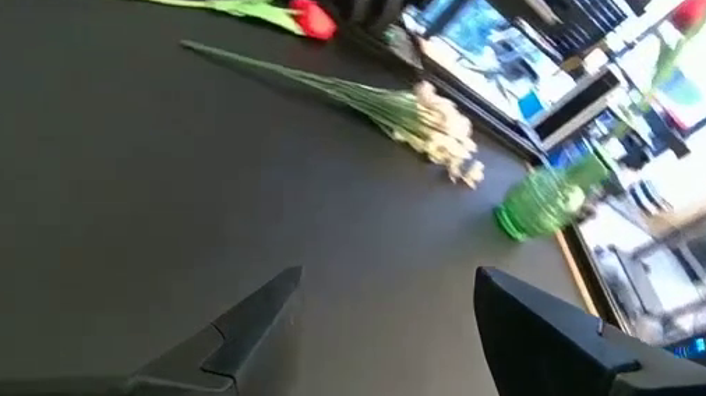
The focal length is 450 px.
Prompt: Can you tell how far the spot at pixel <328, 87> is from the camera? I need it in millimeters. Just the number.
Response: 457

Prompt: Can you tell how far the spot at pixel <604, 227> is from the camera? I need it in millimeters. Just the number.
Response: 3973

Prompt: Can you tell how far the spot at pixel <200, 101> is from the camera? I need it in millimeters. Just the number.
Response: 343

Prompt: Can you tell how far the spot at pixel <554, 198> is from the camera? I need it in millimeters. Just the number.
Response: 512

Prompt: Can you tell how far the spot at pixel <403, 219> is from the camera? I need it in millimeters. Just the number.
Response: 422

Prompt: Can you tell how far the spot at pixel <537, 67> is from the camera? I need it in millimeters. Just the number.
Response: 3461

